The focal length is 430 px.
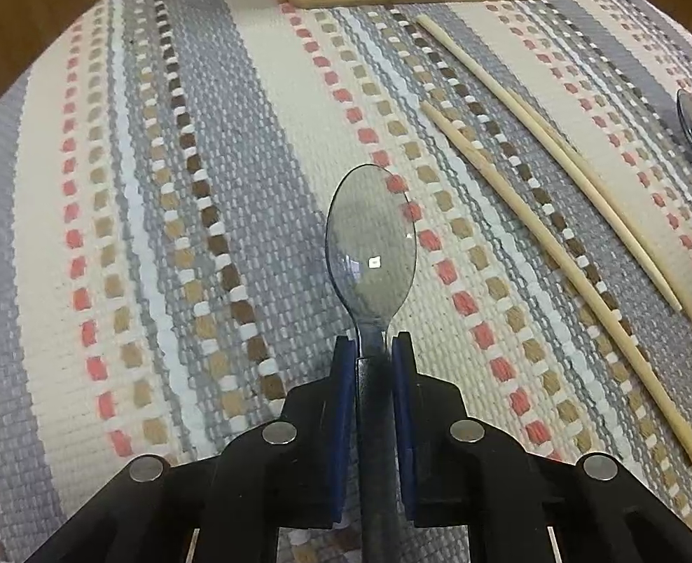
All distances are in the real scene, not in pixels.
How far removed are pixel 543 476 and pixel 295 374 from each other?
8.1cm

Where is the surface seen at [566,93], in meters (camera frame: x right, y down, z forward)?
(0.117, -0.099, 0.192)

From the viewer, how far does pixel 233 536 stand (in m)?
0.055

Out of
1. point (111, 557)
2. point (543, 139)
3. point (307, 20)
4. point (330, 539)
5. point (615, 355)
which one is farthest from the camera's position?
point (307, 20)

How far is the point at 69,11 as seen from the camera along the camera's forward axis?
0.349 metres

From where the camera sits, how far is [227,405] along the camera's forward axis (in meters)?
0.125

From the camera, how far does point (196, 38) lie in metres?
0.188

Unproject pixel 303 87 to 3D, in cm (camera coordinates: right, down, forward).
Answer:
(-2.0, -8.6, 17.7)

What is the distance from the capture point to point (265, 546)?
0.056 m

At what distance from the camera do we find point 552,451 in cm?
12.4

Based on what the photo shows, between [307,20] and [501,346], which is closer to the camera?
[501,346]

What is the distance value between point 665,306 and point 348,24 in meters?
0.208

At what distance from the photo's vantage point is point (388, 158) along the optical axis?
16.4 cm

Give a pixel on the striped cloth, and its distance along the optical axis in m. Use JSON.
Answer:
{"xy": [164, 171], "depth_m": 0.155}

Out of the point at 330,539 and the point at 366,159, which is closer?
the point at 330,539

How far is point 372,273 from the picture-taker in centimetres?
14.2

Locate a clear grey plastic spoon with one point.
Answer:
(371,241)

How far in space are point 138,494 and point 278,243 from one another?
9.9 centimetres

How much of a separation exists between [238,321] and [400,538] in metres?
0.085
